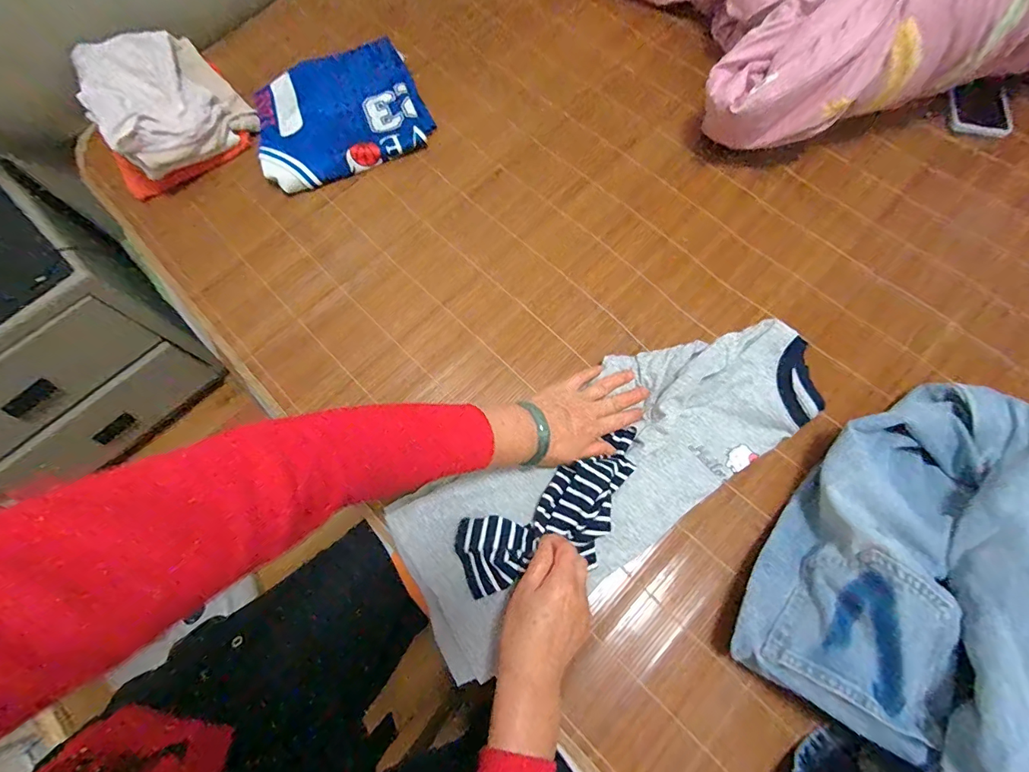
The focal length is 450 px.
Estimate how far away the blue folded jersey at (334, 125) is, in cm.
64.9
